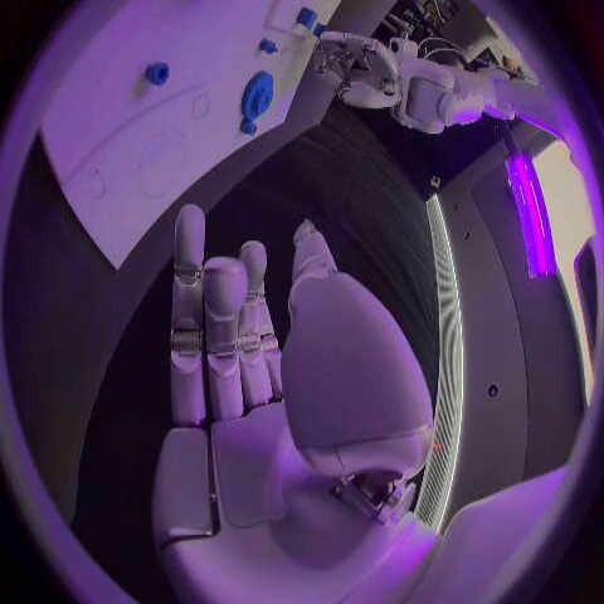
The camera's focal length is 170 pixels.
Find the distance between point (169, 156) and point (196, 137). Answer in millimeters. I'd say 39 millimeters.
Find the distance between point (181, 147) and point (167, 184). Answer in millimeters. I'd say 36 millimeters.
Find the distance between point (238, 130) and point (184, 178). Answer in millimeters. I'd say 103 millimeters.
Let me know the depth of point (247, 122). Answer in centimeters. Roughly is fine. It's roughly 19 centimeters from the lens.
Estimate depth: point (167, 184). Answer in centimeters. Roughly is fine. Approximately 14 centimeters.
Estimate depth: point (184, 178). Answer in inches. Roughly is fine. Estimated at 6 inches.
